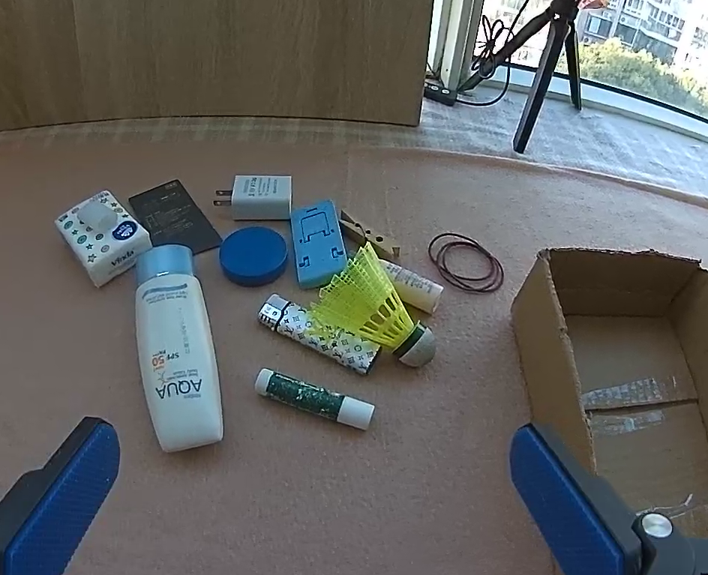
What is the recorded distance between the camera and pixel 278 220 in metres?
0.366

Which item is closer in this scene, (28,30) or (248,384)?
(248,384)

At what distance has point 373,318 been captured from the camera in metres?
0.282

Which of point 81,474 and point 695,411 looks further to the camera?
point 695,411

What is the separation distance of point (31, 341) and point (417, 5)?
0.450 metres

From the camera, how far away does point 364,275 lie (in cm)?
28.3

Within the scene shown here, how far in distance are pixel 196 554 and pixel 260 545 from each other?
0.116ft

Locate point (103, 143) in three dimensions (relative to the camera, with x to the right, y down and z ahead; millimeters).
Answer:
(-266, -157, 428)

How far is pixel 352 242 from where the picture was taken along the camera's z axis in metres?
0.356

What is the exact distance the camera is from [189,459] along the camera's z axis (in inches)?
9.49

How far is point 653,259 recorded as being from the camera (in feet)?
0.947

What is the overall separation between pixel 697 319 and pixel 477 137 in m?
0.297

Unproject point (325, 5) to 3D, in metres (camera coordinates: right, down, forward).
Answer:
(-0.022, -0.276, 0.392)

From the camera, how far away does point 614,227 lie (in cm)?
40.3

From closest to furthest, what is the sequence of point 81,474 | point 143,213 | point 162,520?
point 81,474 → point 162,520 → point 143,213

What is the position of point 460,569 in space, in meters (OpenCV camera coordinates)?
(0.062, 0.153, 0.214)

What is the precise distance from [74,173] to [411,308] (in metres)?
0.353

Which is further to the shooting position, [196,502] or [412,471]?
[412,471]

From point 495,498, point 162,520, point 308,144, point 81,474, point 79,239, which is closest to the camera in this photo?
point 81,474

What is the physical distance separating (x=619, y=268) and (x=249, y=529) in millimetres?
293

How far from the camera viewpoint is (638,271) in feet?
0.972

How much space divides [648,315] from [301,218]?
0.298m

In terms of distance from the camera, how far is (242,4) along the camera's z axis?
0.387 meters
